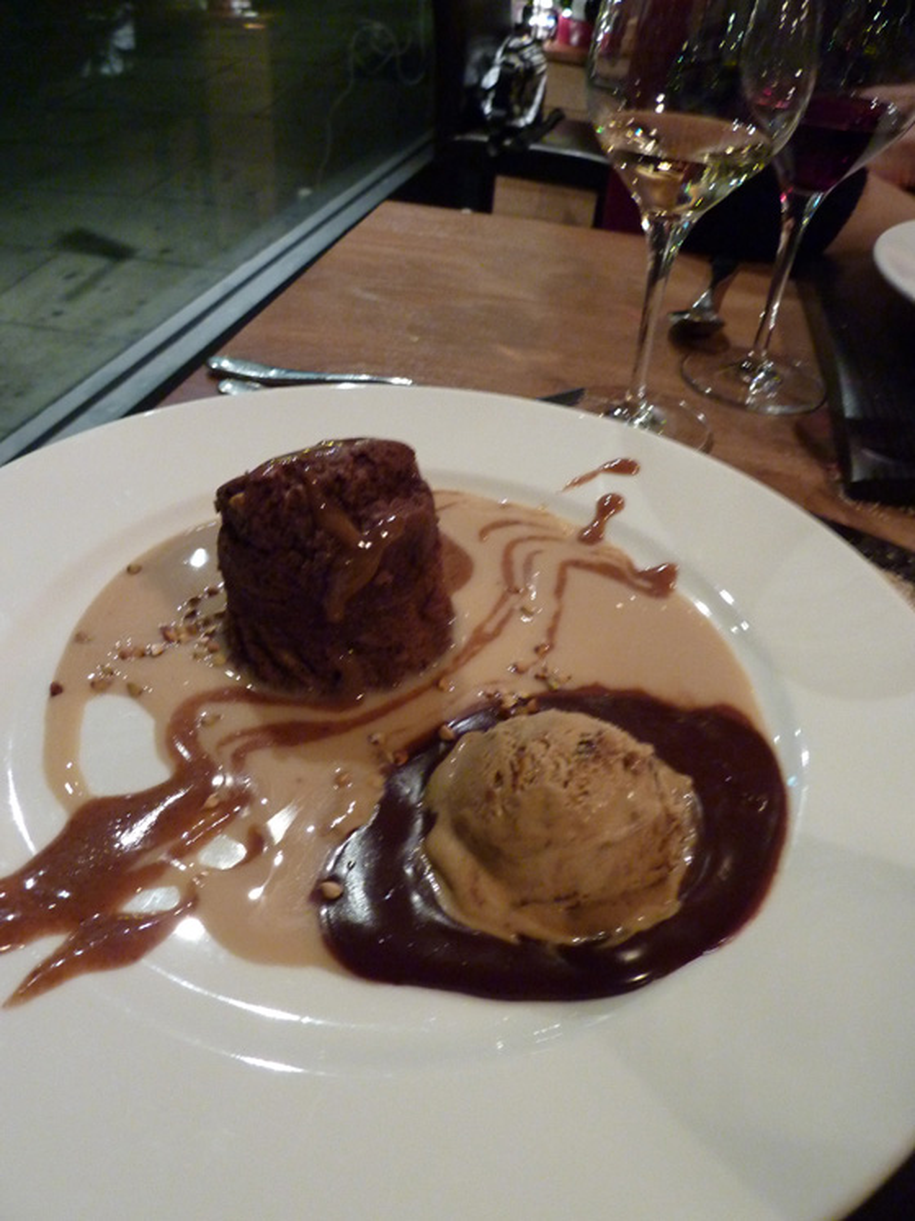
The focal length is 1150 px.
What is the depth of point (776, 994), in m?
0.264
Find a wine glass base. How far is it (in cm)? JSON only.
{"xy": [755, 383], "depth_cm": 47.7}
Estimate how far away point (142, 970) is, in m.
0.279
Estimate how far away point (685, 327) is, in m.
0.521
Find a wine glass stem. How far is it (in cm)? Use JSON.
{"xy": [652, 301], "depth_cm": 42.6}
